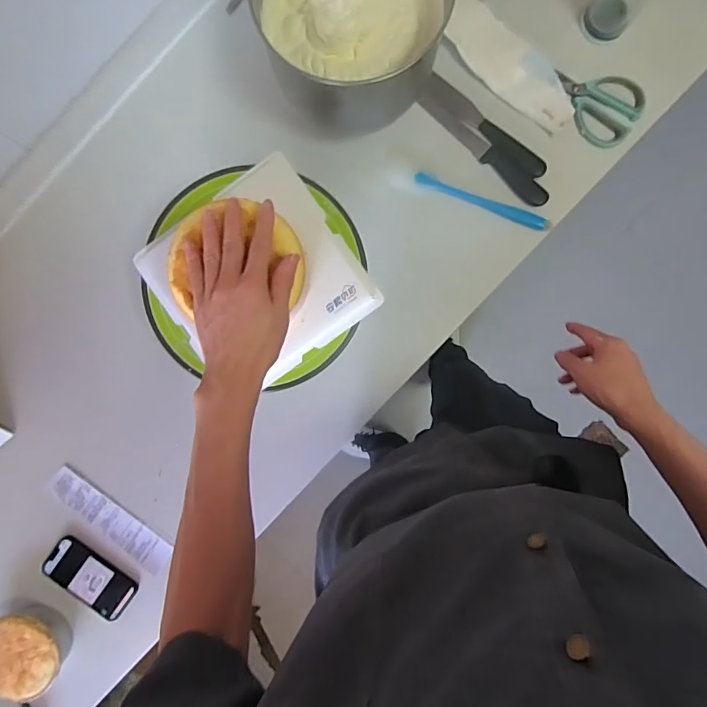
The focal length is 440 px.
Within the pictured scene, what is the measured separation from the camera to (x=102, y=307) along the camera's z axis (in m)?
0.723

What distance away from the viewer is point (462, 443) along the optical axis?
54.3 centimetres

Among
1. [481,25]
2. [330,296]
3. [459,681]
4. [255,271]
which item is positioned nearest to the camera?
[459,681]

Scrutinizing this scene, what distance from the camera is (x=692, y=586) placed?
0.271 meters

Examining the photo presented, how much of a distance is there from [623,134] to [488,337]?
1219mm

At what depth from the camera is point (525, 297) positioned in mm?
1831

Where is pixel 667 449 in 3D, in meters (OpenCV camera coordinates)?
(0.304, 0.093, 0.434)

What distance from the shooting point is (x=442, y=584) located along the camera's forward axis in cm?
29.8

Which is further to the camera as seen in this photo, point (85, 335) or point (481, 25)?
point (85, 335)

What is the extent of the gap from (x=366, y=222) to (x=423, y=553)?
1.719 ft

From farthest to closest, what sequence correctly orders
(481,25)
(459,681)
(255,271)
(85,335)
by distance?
(85,335), (481,25), (255,271), (459,681)

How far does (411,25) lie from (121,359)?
0.647 meters

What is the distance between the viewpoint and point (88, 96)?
2.269ft

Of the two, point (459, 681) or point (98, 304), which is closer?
point (459, 681)

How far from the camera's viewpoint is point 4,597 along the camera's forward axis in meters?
0.723

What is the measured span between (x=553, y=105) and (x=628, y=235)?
1.363 metres

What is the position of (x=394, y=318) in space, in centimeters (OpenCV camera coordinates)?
(6.7, -5.9, 73.5)

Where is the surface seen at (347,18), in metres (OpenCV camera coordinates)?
(-0.008, -0.402, 0.536)

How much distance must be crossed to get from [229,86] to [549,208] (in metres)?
0.541

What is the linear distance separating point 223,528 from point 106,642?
541 mm

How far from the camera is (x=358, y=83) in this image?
1.802ft

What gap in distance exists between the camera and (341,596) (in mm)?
312

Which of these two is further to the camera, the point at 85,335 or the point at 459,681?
the point at 85,335
